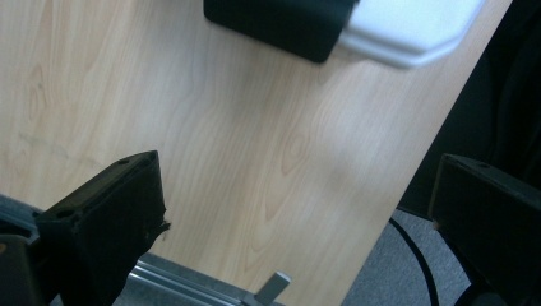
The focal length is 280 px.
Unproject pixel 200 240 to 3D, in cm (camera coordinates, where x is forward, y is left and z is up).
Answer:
(32.3, 8.1, -10.2)

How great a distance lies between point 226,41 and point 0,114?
268mm

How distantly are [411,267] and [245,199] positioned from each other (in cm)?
97.5

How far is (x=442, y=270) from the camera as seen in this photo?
1.011 m

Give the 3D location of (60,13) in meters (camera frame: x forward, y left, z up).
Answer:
(0.275, 0.211, 0.140)

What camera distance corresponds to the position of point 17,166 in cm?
31.9

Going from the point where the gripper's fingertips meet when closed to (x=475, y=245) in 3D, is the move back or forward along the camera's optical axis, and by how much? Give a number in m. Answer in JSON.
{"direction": "back", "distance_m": 0.038}

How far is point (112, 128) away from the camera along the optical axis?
299 millimetres

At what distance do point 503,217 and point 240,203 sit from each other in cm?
26.0

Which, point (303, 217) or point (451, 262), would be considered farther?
point (451, 262)

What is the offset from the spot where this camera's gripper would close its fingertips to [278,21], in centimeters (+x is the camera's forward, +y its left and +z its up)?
(1.5, 0.6, 6.9)

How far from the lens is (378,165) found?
286 mm

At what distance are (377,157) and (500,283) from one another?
22.3 cm

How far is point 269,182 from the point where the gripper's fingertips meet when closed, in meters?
0.188

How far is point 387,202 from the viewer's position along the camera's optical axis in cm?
29.5

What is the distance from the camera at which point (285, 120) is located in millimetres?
283

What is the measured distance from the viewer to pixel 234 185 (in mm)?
304

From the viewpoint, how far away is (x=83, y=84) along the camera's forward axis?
0.954ft

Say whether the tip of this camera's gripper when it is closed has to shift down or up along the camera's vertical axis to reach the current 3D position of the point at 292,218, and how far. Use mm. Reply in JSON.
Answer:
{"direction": "down", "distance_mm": 65}

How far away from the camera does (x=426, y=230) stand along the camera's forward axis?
97.4 centimetres

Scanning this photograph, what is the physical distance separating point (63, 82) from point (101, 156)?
0.086 m

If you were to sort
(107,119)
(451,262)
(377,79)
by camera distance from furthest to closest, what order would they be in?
(451,262), (107,119), (377,79)

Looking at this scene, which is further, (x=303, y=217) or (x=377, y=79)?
(x=303, y=217)

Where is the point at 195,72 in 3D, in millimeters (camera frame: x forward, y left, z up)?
(279, 75, 82)

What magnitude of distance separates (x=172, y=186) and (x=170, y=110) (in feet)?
0.279

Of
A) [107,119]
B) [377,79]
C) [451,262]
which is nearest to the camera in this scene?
[377,79]

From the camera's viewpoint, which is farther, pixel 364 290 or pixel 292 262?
pixel 364 290
